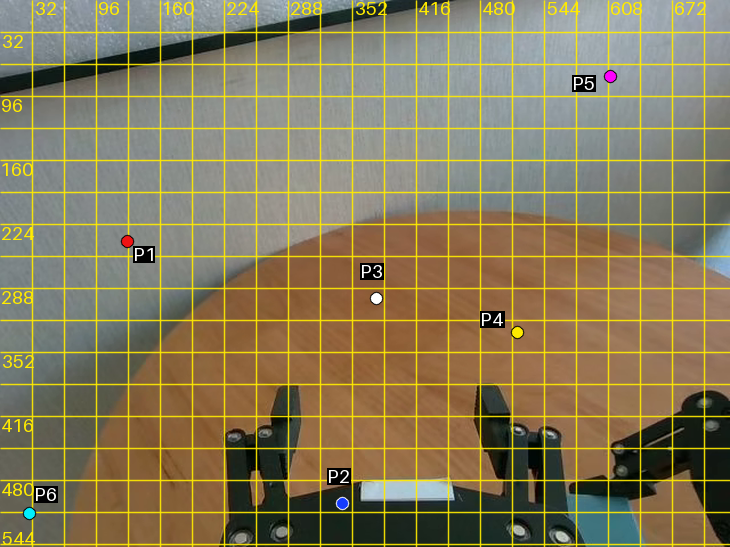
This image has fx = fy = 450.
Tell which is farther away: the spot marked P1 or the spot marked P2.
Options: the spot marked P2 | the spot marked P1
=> the spot marked P1
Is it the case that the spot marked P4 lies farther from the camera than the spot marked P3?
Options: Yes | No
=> No
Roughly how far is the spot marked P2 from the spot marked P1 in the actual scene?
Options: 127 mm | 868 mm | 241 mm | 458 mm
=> 458 mm
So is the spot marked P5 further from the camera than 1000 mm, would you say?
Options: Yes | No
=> No
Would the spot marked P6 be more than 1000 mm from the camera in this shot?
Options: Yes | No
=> No
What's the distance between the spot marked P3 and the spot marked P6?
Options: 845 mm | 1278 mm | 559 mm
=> 559 mm
